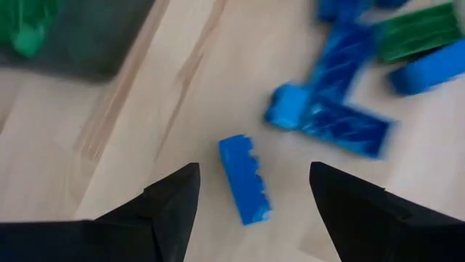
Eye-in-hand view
Numbering them 1 and 2 from the left in this photo, which gets number 1, the green block at column 423, row 30 or the blue block at column 240, row 163?
Answer: the blue block
Would someone who claims the green block at column 423, row 30 lies right of the image centre be mistaken?
Answer: no
